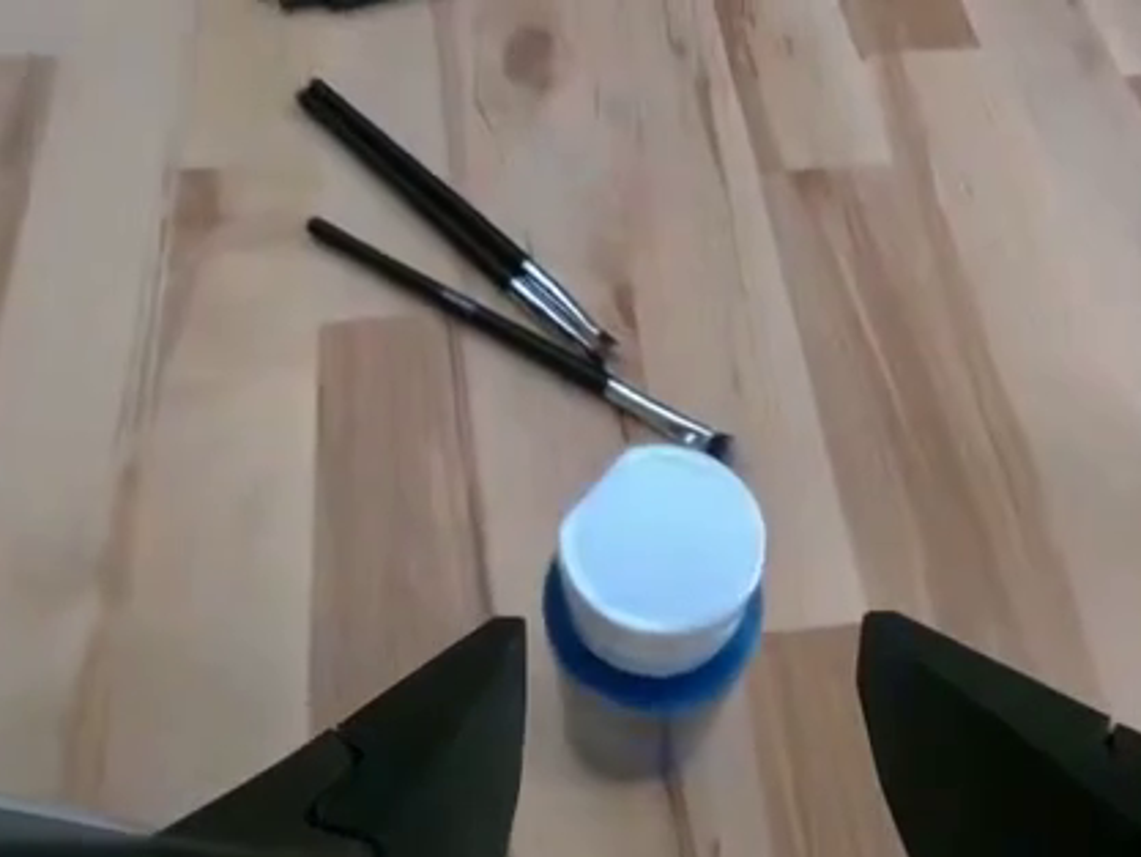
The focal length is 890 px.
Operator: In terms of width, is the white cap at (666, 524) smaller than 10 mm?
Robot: Nope.
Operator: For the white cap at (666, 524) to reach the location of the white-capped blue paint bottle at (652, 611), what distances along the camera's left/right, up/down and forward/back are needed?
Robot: Left by 2 mm, down by 10 mm, back by 5 mm.
